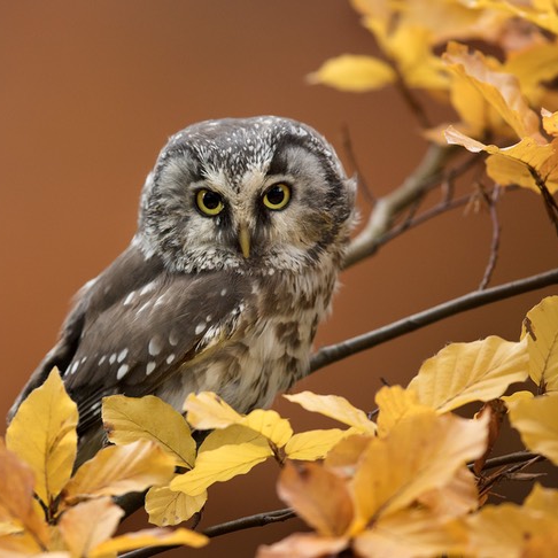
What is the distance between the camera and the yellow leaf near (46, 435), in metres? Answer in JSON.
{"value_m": 0.489}
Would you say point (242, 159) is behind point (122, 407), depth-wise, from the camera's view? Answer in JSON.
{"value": true}
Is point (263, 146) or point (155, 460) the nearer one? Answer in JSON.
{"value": "point (155, 460)"}
